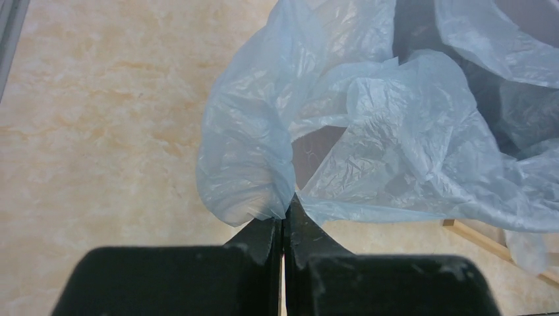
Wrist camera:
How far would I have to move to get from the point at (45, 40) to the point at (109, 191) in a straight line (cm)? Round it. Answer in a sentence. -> The real-world distance between the point at (45, 40) and the point at (109, 191) is approximately 23 centimeters.
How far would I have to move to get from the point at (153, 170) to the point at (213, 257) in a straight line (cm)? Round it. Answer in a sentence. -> The real-world distance between the point at (153, 170) and the point at (213, 257) is approximately 39 centimeters.
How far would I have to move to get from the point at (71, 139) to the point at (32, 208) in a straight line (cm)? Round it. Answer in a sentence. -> The real-world distance between the point at (71, 139) and the point at (32, 208) is approximately 9 centimeters.
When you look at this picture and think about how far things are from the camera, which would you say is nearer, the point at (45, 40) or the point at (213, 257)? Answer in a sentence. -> Comparing the point at (45, 40) with the point at (213, 257), the nearer to the camera is the point at (213, 257).
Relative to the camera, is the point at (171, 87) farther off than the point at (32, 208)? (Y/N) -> Y
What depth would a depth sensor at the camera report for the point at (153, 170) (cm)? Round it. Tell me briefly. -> The depth of the point at (153, 170) is 39 centimeters.
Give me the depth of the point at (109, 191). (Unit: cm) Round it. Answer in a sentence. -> The distance from the camera to the point at (109, 191) comes out to 36 centimeters.
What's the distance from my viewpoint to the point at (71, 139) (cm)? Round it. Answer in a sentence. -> In camera coordinates, the point at (71, 139) has a depth of 37 centimeters.
